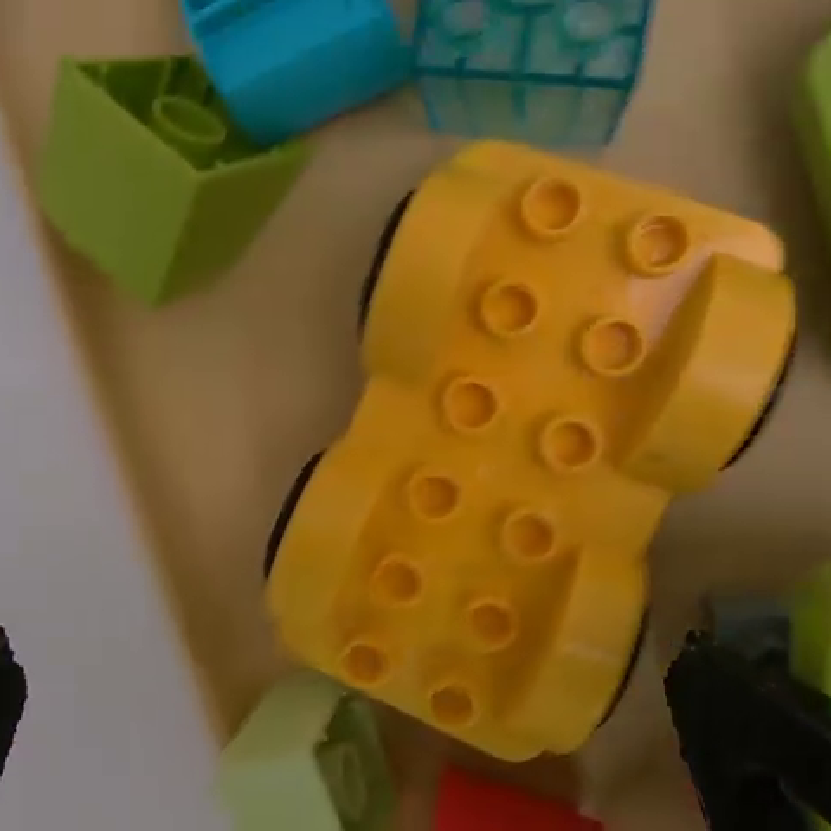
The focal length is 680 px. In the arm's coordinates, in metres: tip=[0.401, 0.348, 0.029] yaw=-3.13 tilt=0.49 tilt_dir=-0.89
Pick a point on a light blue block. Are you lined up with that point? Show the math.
Light blue block: at (541, 73)
Where the gripper would land: (383, 611)
Gap right in the picture ≈ 0.026 m
Gap up in the picture ≈ 0.086 m
Picture right, in the arm's axes = (cos(yaw), sin(yaw)) = (cos(-3.13), sin(-3.13)) = (-1.000, -0.012)
Picture up, in the arm's axes = (-sin(yaw), cos(yaw)) = (0.012, -1.000)
Move = gap right * picture right + gap up * picture up = 0.026 * (-1.000, -0.012) + 0.086 * (0.012, -1.000) = (-0.025, -0.086) m
Goal = tip + move = (0.401, 0.348) + (-0.025, -0.086) = (0.376, 0.262) m
Length of the move = sqrt((-0.025)^2 + (-0.086)^2) = 0.090 m
Lined up (within 0.02 m)? 0.090 >= 0.02, so no
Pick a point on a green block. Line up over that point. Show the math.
Green block: at (153, 186)
Where the gripper would land: (383, 611)
Gap right in the picture ≈ -0.038 m
Gap up in the picture ≈ 0.073 m
Picture right, in the arm's axes = (cos(yaw), sin(yaw)) = (cos(-3.13), sin(-3.13)) = (-1.000, -0.012)
Picture up, in the arm's axes = (-sin(yaw), cos(yaw)) = (0.012, -1.000)
Move = gap right * picture right + gap up * picture up = -0.038 * (-1.000, -0.012) + 0.073 * (0.012, -1.000) = (0.039, -0.073) m
Goal = tip + move = (0.401, 0.348) + (0.039, -0.073) = (0.440, 0.275) m
Length of the move = sqrt(0.039^2 + (-0.073)^2) = 0.083 m
Lined up to begin with (within 0.02 m)? 0.083 >= 0.02, so no
